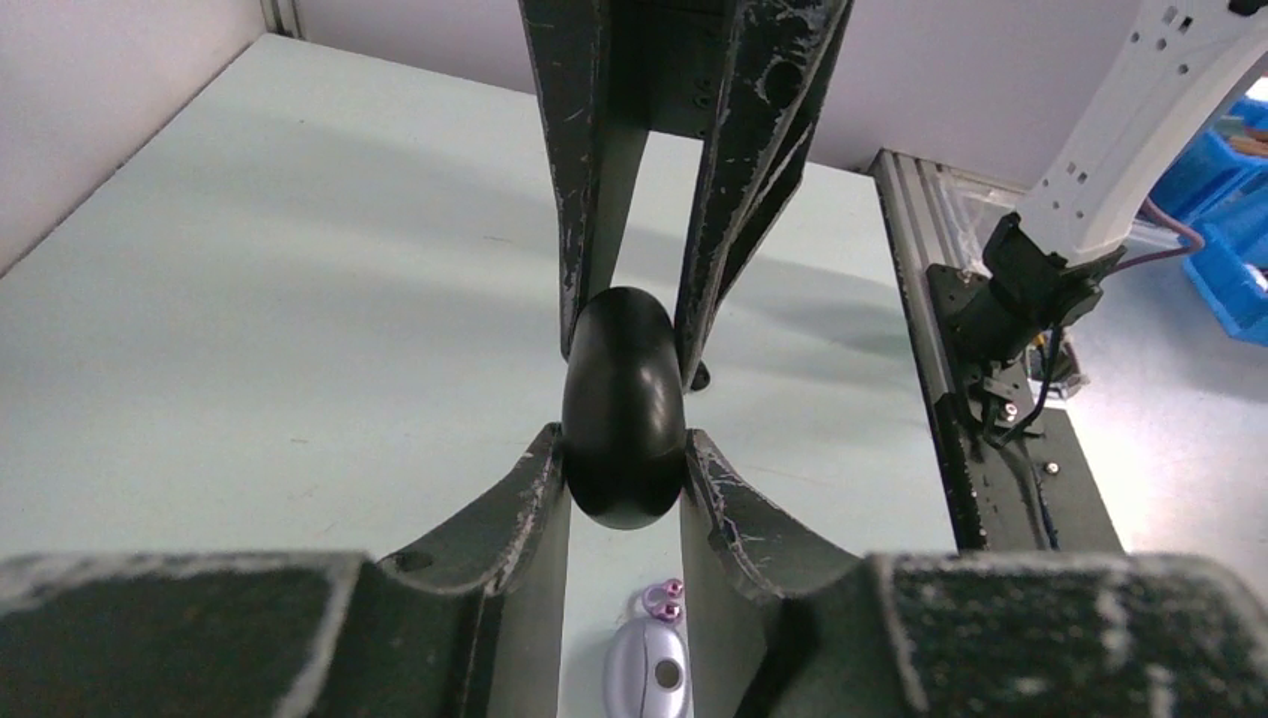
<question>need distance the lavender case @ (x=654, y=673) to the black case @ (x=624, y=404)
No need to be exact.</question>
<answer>11 inches.</answer>
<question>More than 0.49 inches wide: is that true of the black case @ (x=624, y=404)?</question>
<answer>Yes.</answer>
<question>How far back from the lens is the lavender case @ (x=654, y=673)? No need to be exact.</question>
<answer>14 inches.</answer>
